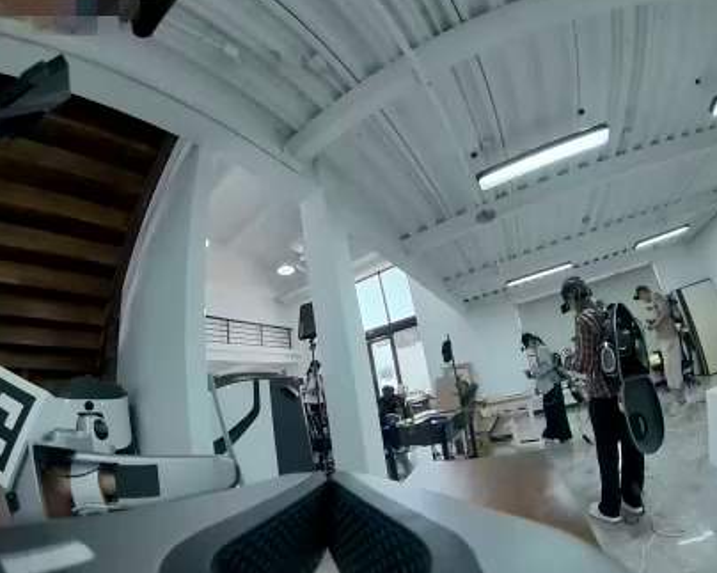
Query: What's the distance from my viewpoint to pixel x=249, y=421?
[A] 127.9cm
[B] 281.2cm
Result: A
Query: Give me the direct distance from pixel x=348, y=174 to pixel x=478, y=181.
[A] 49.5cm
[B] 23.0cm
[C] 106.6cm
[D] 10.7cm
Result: C
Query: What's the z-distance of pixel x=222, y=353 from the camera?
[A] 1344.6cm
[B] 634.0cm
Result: B
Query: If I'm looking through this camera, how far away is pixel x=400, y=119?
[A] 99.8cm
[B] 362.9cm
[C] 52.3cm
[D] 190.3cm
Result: D
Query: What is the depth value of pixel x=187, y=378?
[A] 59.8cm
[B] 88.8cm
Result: B
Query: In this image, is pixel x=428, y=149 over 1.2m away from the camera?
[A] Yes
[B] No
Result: A
